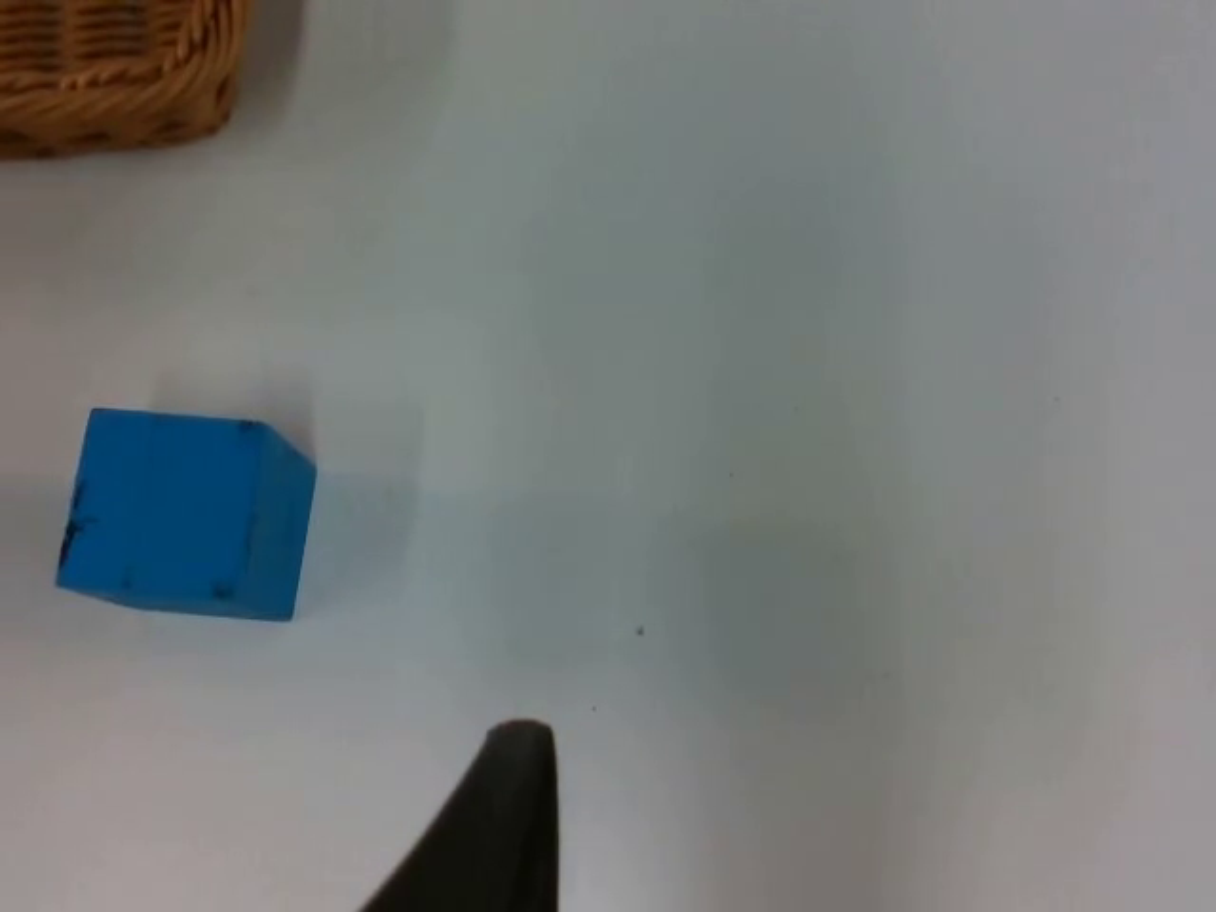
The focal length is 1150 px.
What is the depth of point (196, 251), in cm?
37.9
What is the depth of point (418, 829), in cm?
33.4
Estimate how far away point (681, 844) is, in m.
0.331
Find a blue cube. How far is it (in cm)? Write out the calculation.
Location: (181, 515)
Endpoints: (72, 499), (308, 528)
Size in the image = sqrt((308 - 72)^2 + (528 - 499)^2) = 238 px
Physical size: about 6.6 cm
Distance = focal length * physical size / size in the image = 1150 * 6.6 / 238 = 31.9 cm
